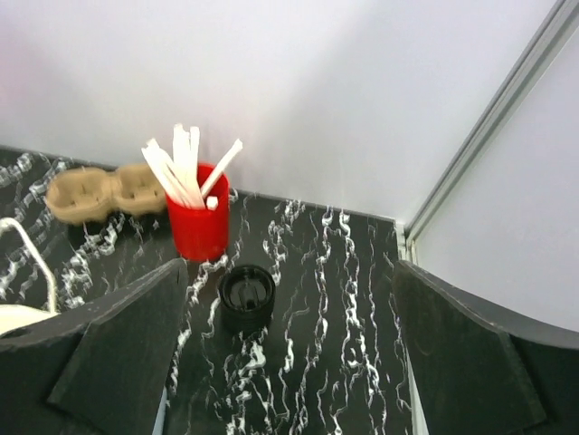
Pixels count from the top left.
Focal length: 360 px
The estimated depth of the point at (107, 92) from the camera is 63.9 cm.
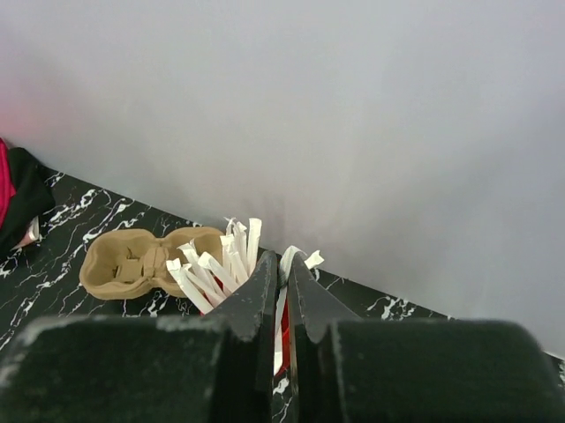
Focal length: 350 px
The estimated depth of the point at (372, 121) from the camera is 30.3 cm.
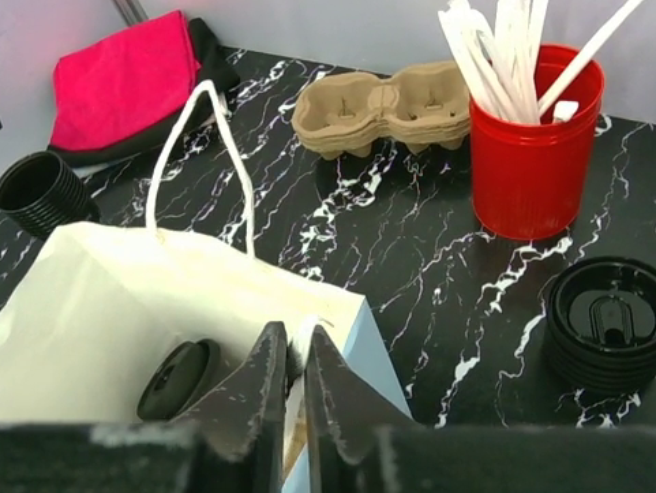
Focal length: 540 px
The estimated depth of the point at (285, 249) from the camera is 61.9 cm.
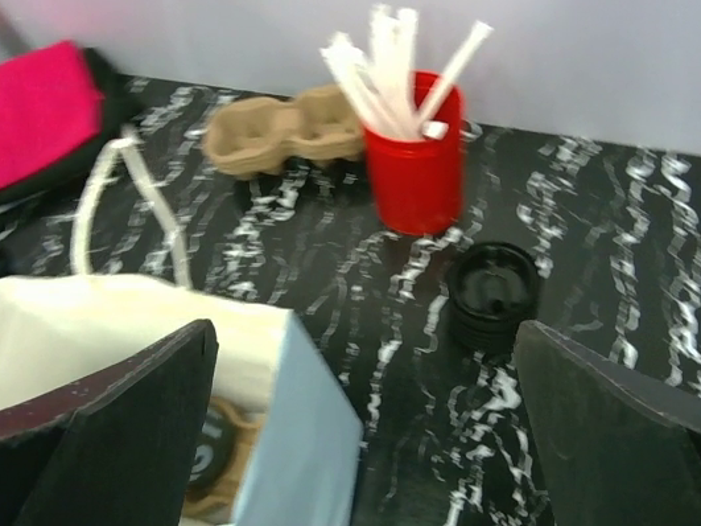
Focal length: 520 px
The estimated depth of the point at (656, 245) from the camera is 55.8 cm.
